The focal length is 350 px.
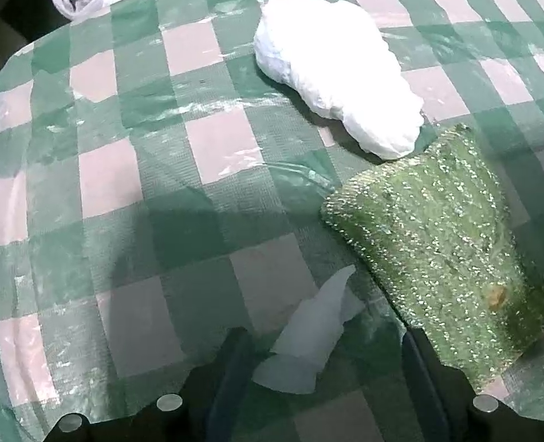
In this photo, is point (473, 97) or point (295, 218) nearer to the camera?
point (295, 218)

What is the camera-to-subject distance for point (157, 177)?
0.497 ft

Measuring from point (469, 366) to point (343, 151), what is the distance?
0.358ft

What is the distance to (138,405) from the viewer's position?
11.5 cm

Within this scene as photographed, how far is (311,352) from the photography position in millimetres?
117

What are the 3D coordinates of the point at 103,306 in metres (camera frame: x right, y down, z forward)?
(-0.070, 0.033, 0.129)

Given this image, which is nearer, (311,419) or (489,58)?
(311,419)

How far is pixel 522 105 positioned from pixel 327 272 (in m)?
0.164

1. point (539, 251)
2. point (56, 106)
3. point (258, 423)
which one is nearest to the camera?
point (258, 423)

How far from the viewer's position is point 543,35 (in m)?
0.184

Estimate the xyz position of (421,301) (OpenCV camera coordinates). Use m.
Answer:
(0.057, 0.031, 0.125)

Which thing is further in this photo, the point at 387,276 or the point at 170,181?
the point at 170,181

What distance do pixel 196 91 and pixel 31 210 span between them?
100mm

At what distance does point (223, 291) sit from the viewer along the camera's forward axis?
0.135 m

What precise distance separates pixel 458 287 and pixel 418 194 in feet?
0.145

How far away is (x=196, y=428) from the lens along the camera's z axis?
0.221 ft

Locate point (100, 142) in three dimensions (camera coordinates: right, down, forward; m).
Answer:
(-0.085, -0.039, 0.155)

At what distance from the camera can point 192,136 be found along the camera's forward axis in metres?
0.159

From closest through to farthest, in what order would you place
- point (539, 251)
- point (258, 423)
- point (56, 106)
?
point (258, 423) → point (539, 251) → point (56, 106)

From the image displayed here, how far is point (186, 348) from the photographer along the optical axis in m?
0.126

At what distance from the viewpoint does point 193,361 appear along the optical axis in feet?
0.407

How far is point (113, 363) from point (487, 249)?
6.36 inches

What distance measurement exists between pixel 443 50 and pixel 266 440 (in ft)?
0.743
